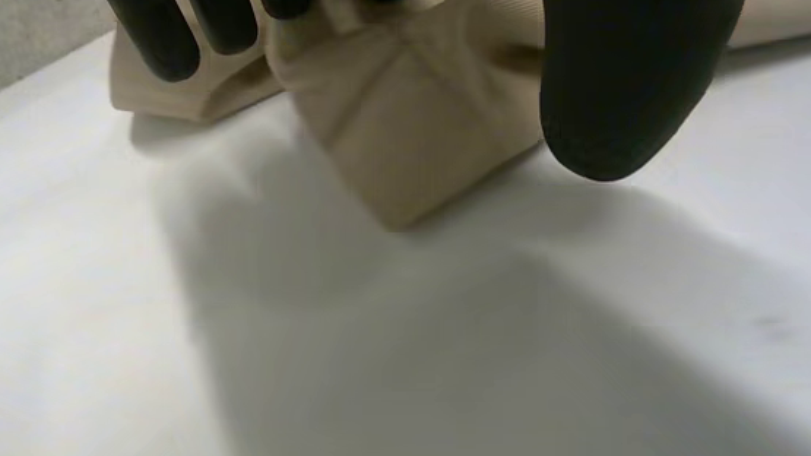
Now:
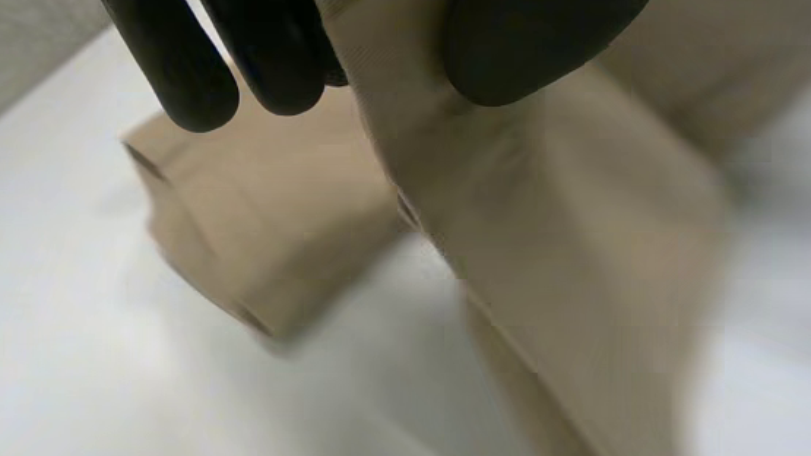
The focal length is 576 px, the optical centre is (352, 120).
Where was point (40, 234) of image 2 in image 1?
[62, 179]
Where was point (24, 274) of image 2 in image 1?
[21, 225]
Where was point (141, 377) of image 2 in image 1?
[80, 447]
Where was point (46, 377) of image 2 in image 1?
out of view
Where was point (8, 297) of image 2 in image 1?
out of view
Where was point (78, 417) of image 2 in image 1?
out of view
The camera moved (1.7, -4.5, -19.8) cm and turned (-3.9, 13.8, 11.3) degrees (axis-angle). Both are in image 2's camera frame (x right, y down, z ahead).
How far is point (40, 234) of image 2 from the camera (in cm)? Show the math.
Same point in image 1: (62, 179)
Lens distortion: small
Corrected for the turn = (62, 179) rotated by (3.9, -13.8, -11.3) degrees = (-118, 226)
Disparity in x = -118 - 40 = -158 px
Pixels from centre = -118 - 352 = -470 px
Depth = (focal length · move right - pixels from centre · move ahead) / disparity = (576 · 1.7 - (-470) · (-19.8)) / (-158) = (979.2 - 9306) / (-158) = -8326.8 / (-158) = 52.7 cm
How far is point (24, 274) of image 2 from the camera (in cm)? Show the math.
Same point in image 1: (21, 225)
Lens distortion: small
Corrected for the turn = (21, 225) rotated by (3.9, -13.8, -11.3) degrees = (-159, 290)
Disparity in x = -159 - 24 = -183 px
Pixels from centre = -159 - 352 = -511 px
Depth = (focal length · move right - pixels from centre · move ahead) / disparity = (576 · 1.7 - (-511) · (-19.8)) / (-183) = (979.2 - 10117.8) / (-183) = -9138.6 / (-183) = 49.9 cm
